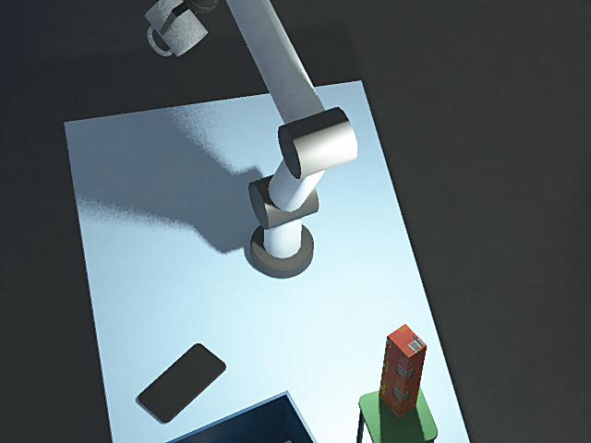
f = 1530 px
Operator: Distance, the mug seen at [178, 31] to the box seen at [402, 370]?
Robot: I get 1.04 meters.
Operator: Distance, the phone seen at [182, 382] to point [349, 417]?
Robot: I get 0.31 meters.
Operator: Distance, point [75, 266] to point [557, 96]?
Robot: I get 1.33 meters.
